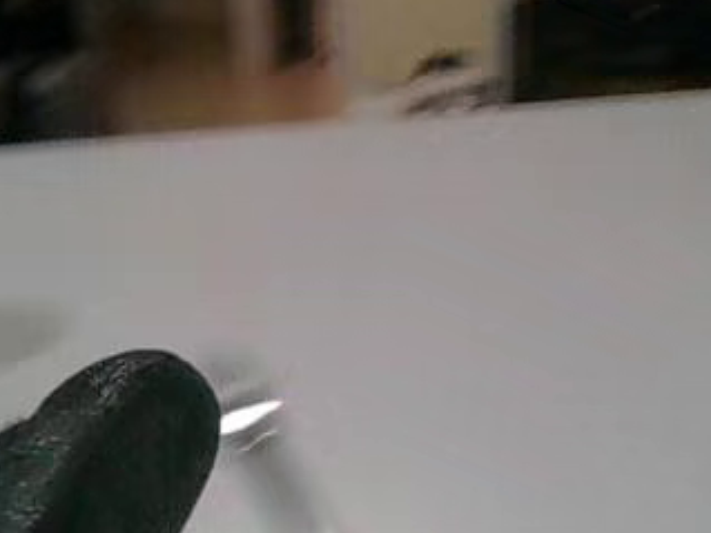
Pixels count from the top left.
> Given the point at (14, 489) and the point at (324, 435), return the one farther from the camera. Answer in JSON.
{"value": "point at (324, 435)"}
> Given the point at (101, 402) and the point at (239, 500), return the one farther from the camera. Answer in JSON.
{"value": "point at (239, 500)"}
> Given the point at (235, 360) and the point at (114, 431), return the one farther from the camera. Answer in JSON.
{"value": "point at (235, 360)"}
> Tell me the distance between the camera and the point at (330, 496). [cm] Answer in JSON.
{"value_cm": 32.2}
